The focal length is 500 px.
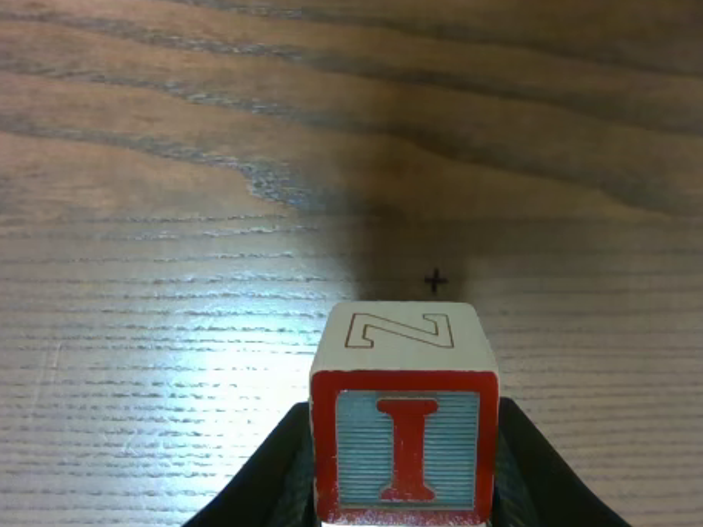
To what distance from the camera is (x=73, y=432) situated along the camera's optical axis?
0.486 feet

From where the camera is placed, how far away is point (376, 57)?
0.122 metres

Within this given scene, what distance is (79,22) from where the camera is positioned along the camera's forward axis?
0.410 ft

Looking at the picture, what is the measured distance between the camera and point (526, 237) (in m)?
0.128

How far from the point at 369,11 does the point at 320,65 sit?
17 mm

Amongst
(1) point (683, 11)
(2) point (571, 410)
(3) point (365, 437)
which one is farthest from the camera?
(2) point (571, 410)

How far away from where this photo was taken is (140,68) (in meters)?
0.126

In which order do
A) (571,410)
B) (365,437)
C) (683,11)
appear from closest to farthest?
(365,437), (683,11), (571,410)

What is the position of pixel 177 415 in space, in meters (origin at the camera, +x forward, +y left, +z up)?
(0.145, 0.048, -0.043)

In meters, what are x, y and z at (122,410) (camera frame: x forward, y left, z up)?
(0.145, 0.063, -0.041)

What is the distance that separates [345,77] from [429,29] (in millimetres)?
24

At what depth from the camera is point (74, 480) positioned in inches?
5.95

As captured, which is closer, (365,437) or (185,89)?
(365,437)

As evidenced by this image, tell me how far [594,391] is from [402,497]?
8.1 cm

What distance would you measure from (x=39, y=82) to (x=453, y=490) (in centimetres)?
13.3

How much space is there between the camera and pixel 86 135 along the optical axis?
131 millimetres

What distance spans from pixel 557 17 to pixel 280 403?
0.407ft

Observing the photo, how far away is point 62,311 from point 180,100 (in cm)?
6.5

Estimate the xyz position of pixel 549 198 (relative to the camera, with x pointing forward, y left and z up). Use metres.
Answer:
(0.126, -0.052, 0.017)

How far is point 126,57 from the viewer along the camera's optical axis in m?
0.126

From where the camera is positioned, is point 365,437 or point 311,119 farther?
point 311,119

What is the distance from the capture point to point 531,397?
137 mm
